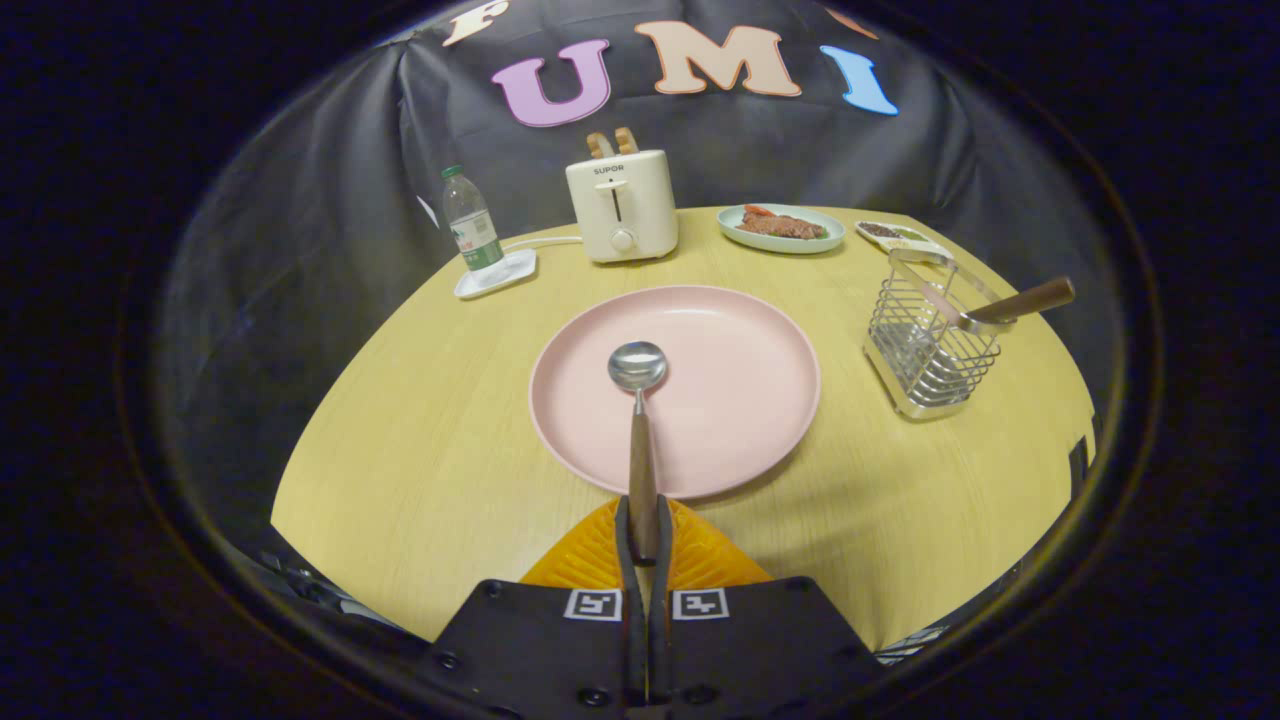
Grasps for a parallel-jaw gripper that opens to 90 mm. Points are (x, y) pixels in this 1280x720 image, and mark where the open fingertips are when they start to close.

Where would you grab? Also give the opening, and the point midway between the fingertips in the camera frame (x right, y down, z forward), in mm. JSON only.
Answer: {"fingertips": [[596, 378], [680, 361]], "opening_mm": 66, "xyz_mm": [-7, -3, 250]}

